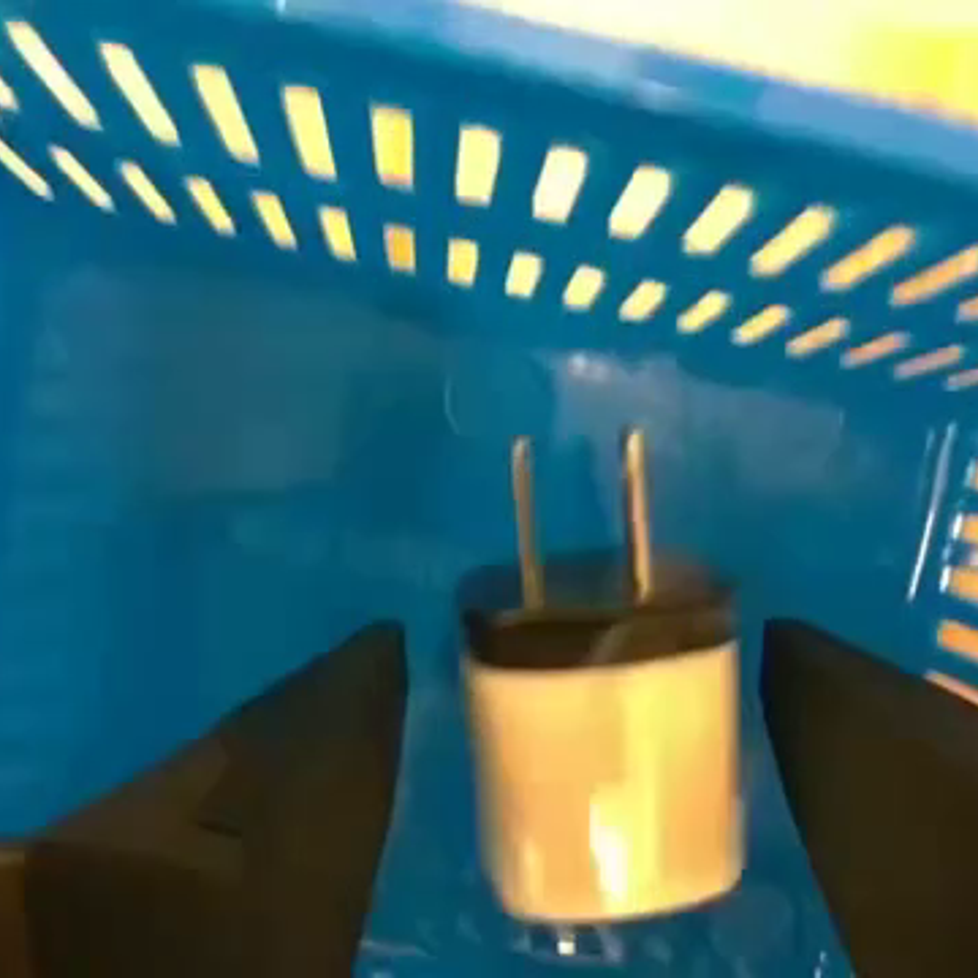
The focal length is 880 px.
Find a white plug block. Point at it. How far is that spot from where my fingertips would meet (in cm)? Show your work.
Where the fingertips would meet: at (592, 651), depth ≈ 11.0 cm
White plug block: at (601, 740), depth ≈ 8.7 cm
Ahead = object depth - fingertip depth = 8.7 - 11.0 = -2.3 cm
Right of the fingertips ≈ -0.1 cm
Down from the fingertips ≈ 0.5 cm
Total distance = sqrt(ahead^2 + right^2 + down^2) = sqrt((-2.3)^2 + (-0.1)^2 + 0.5^2) = 2.4 cm
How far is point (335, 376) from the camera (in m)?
0.108
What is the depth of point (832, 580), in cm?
11.6
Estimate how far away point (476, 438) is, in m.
0.110
